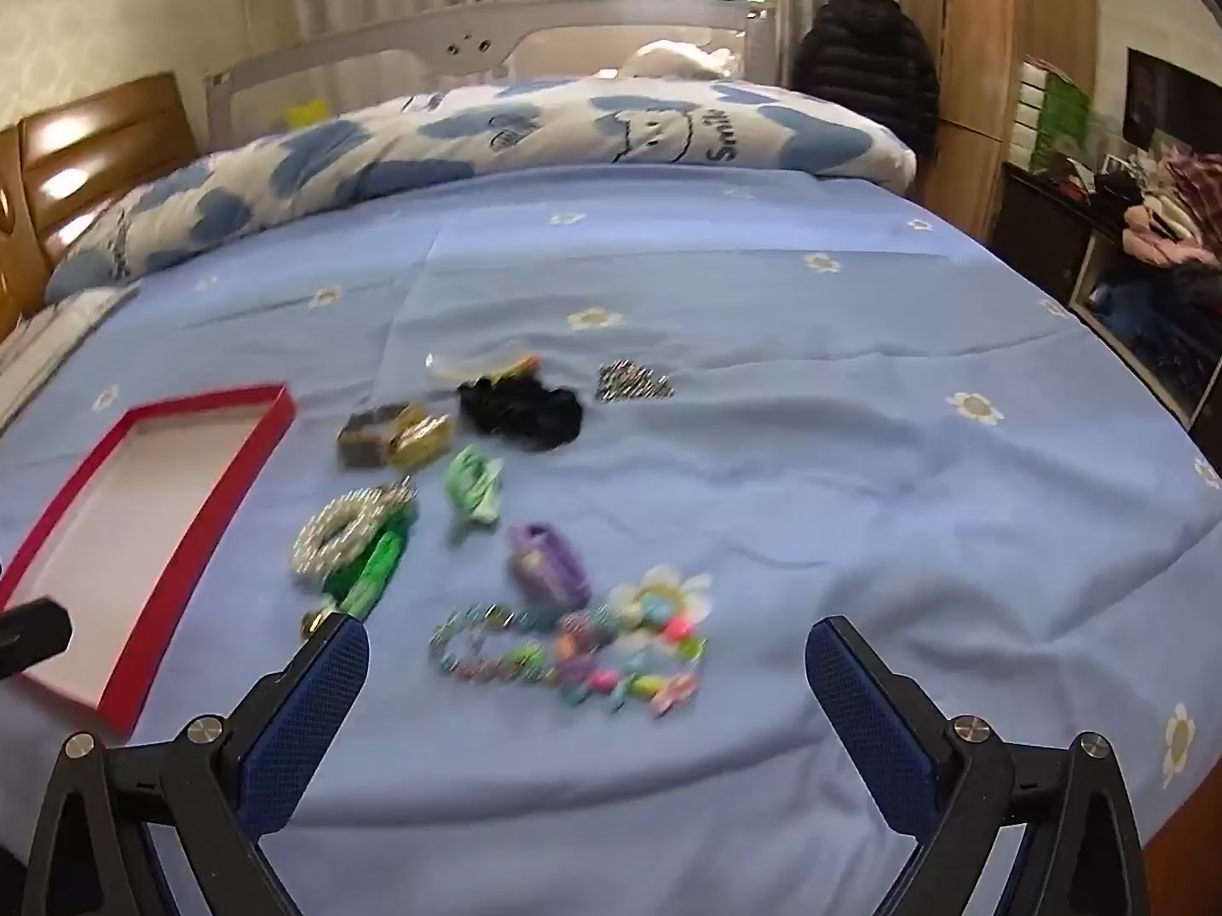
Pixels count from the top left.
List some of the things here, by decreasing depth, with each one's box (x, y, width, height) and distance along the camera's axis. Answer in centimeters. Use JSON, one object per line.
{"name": "black scrunchie", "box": [458, 374, 125, 76], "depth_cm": 33.8}
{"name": "gold hair clip", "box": [386, 404, 66, 69], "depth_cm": 32.1}
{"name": "green hair tie", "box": [445, 445, 57, 81], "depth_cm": 29.4}
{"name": "green hair tie", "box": [341, 526, 66, 93], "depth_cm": 25.6}
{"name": "pearl bracelet", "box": [291, 478, 125, 111], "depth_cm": 24.9}
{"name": "colorful bead bracelet", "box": [429, 605, 277, 111], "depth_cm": 21.5}

